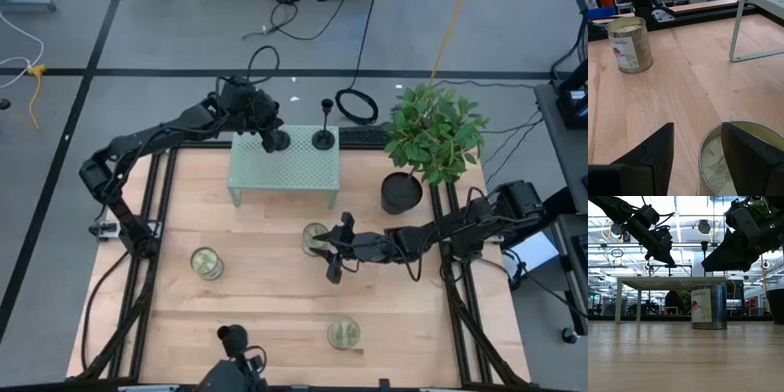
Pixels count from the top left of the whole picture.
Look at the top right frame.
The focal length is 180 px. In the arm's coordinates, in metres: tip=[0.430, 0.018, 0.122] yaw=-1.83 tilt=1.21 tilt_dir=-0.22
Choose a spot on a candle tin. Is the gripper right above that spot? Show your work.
Candle tin: pixel (716, 163)
Where the gripper would land: (698, 156)
Offset right in the picture: about 0.014 m
Offset up in the picture: about 0.005 m (as if seen from straight overhead; perspective puts the point's pixel below the landing spot)
Picture right, in the arm's axes = (cos(yaw), sin(yaw)) = (cos(-1.83), sin(-1.83)) = (-0.256, -0.967)
Picture up, in the arm's axes = (-sin(yaw), cos(yaw)) = (0.967, -0.256)
Move = offset right * picture right + offset up * picture up = 0.014 * (-0.256, -0.967) + 0.005 * (0.967, -0.256) = (0.001, -0.015) m
Goal = tip + move = (0.430, 0.018) + (0.001, -0.015) = (0.431, 0.003) m
Length of the move = sqrt(0.001^2 + (-0.015)^2) = 0.015 m
Lined up (within 0.02 m)? 0.015 < 0.02, so yes
